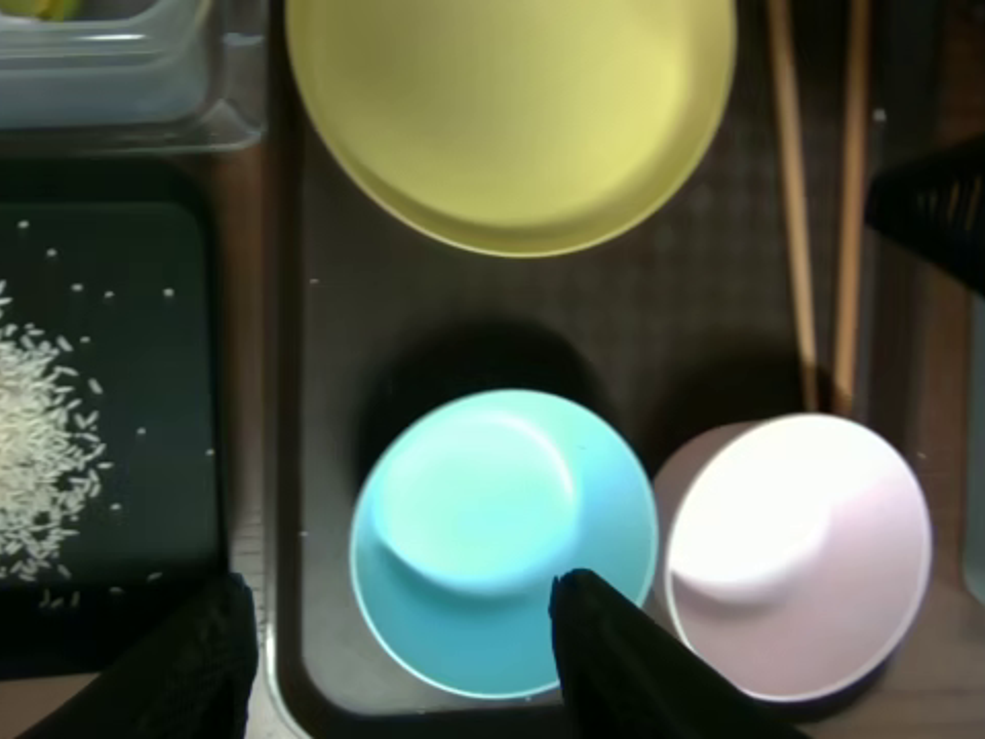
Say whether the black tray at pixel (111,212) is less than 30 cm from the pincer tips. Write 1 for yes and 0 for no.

1

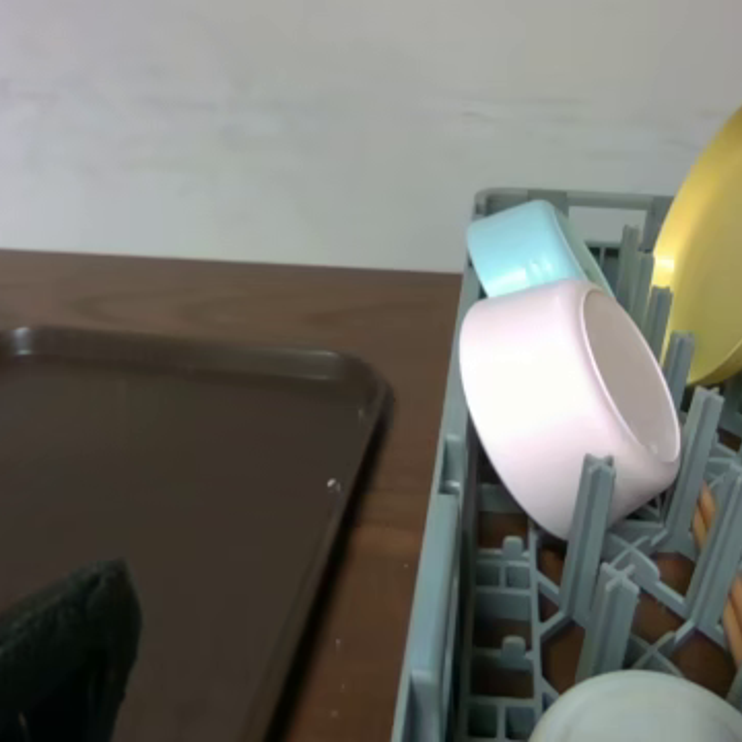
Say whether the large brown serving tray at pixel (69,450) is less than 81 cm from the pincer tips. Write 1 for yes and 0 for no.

1

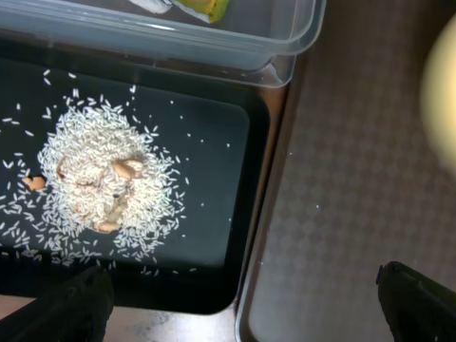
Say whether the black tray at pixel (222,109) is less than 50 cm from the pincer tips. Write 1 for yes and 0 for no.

1

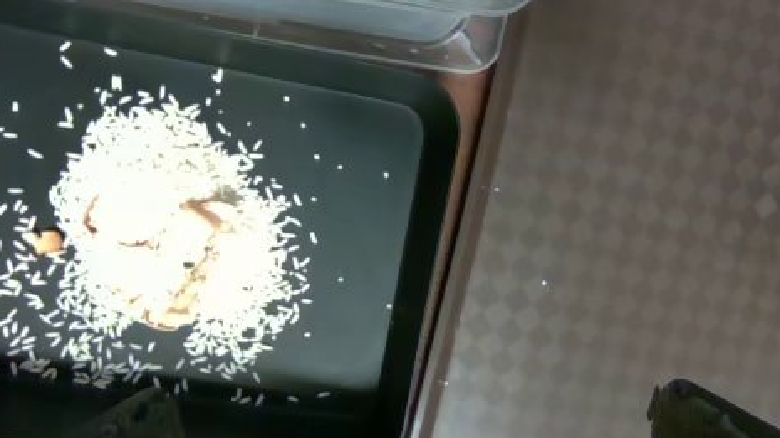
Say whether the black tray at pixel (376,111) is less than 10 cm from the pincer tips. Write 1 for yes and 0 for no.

0

